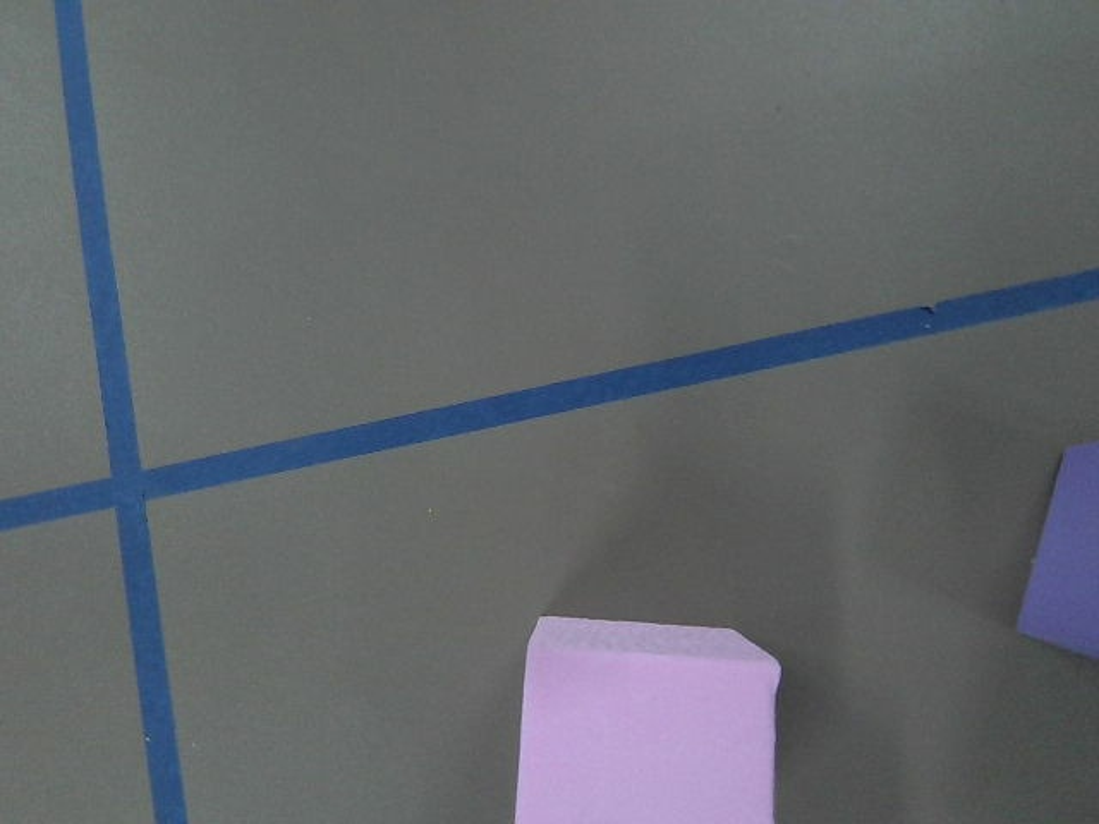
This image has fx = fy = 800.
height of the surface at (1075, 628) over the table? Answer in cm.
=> 3.0cm.
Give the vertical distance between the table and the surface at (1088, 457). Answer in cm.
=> 1.6cm.
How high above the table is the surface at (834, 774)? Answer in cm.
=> 0.0cm.
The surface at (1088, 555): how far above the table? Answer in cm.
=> 2.8cm.
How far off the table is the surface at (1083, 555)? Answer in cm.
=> 2.7cm.
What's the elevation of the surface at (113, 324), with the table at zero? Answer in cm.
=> 0.0cm.
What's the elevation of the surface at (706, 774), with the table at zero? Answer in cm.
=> 6.5cm.
